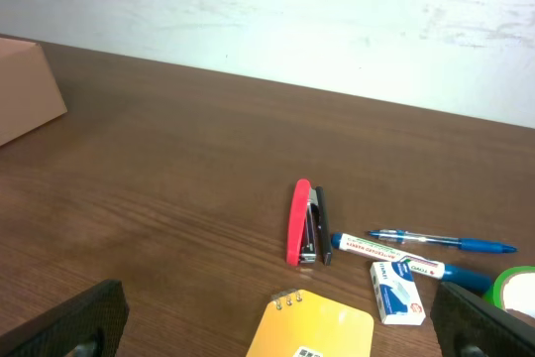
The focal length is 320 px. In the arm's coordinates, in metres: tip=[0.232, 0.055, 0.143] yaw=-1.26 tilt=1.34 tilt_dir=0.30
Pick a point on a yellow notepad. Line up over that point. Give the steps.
Yellow notepad: pixel (310, 326)
Going straight down, the gripper lands: below the picture
Gap right in the picture: about 0.027 m
Gap up in the picture: about 0.066 m
Picture right, in the arm's axes = (cos(yaw), sin(yaw)) = (cos(-1.26), sin(-1.26)) = (0.306, -0.952)
Picture up, in the arm's axes = (-sin(yaw), cos(yaw)) = (0.952, 0.306)
Move = gap right * picture right + gap up * picture up = 0.027 * (0.306, -0.952) + 0.066 * (0.952, 0.306) = (0.071, -0.006) m
New position = tip + move = (0.232, 0.055) + (0.071, -0.006) = (0.303, 0.049) m
Distance to move = sqrt(0.071^2 + (-0.006)^2) = 0.071 m
Lined up already (within 0.02 m)? 0.071 >= 0.02, so no
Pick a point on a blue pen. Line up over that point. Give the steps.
Blue pen: pixel (396, 236)
Going straight down, the gripper lands: below the picture
Gap right in the picture: about 0.121 m
Gap up in the picture: about 0.163 m
Picture right, in the arm's axes = (cos(yaw), sin(yaw)) = (cos(-1.26), sin(-1.26)) = (0.306, -0.952)
Picture up, in the arm's axes = (-sin(yaw), cos(yaw)) = (0.952, 0.306)
Move = gap right * picture right + gap up * picture up = 0.121 * (0.306, -0.952) + 0.163 * (0.952, 0.306) = (0.192, -0.065) m
New position = tip + move = (0.232, 0.055) + (0.192, -0.065) = (0.424, -0.010) m
Distance to move = sqrt(0.192^2 + (-0.065)^2) = 0.203 m
Lined up already (within 0.02 m)? 0.203 >= 0.02, so no
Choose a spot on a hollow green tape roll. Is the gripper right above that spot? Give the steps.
Hollow green tape roll: pixel (533, 291)
Going straight down, the gripper lands: below the picture
Gap right in the picture: about 0.201 m
Gap up in the picture: about 0.089 m
Picture right, in the arm's axes = (cos(yaw), sin(yaw)) = (cos(-1.26), sin(-1.26)) = (0.306, -0.952)
Picture up, in the arm's axes = (-sin(yaw), cos(yaw)) = (0.952, 0.306)
Move = gap right * picture right + gap up * picture up = 0.201 * (0.306, -0.952) + 0.089 * (0.952, 0.306) = (0.146, -0.164) m
New position = tip + move = (0.232, 0.055) + (0.146, -0.164) = (0.378, -0.109) m
Distance to move = sqrt(0.146^2 + (-0.164)^2) = 0.220 m
Lined up (within 0.02 m)? 0.220 >= 0.02, so no
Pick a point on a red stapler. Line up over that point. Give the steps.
Red stapler: pixel (308, 211)
Going straight down, the gripper lands: below the picture
Gap right in the picture: about 0.033 m
Gap up in the picture: about 0.182 m
Picture right, in the arm's axes = (cos(yaw), sin(yaw)) = (cos(-1.26), sin(-1.26)) = (0.306, -0.952)
Picture up, in the arm's axes = (-sin(yaw), cos(yaw)) = (0.952, 0.306)
Move = gap right * picture right + gap up * picture up = 0.033 * (0.306, -0.952) + 0.182 * (0.952, 0.306) = (0.183, 0.024) m
New position = tip + move = (0.232, 0.055) + (0.183, 0.024) = (0.415, 0.079) m
Distance to move = sqrt(0.183^2 + 0.024^2) = 0.185 m
Lined up already (within 0.02 m)? 0.185 >= 0.02, so no
